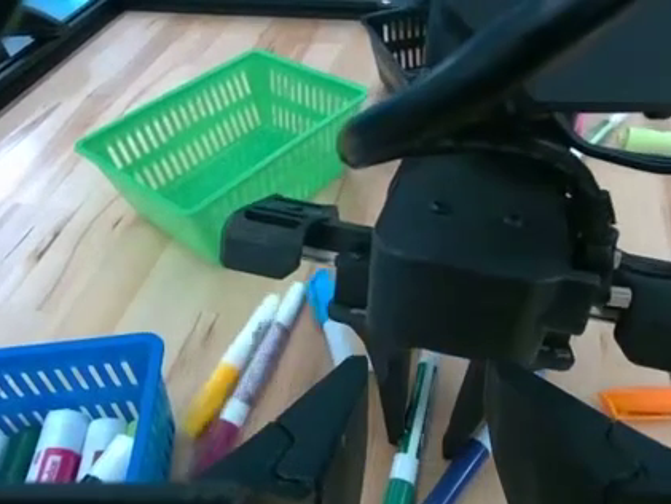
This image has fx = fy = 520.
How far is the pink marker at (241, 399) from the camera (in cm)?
27.0
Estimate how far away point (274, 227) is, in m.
0.208
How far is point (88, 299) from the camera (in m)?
0.303
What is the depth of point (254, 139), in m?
0.396
